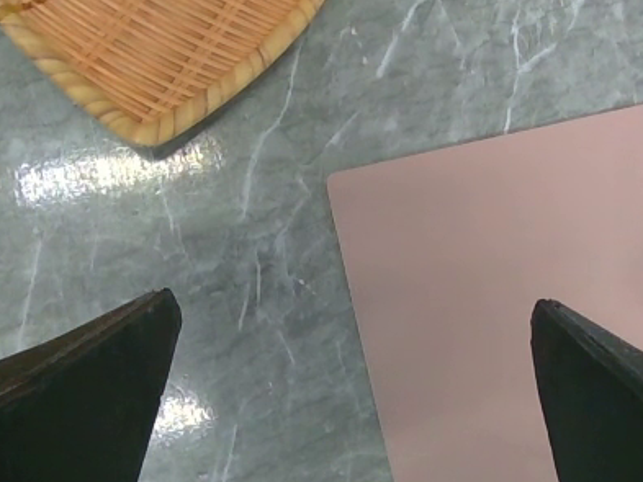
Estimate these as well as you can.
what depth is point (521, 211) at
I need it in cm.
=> Approximately 35.8 centimeters.
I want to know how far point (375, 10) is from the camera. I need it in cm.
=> Approximately 33.6 centimeters.
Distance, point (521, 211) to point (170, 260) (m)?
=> Estimated: 0.193 meters.
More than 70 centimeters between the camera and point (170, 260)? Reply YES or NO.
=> NO.
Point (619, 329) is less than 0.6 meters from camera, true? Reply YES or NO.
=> YES.
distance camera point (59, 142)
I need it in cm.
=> Maybe 31.0 centimeters.
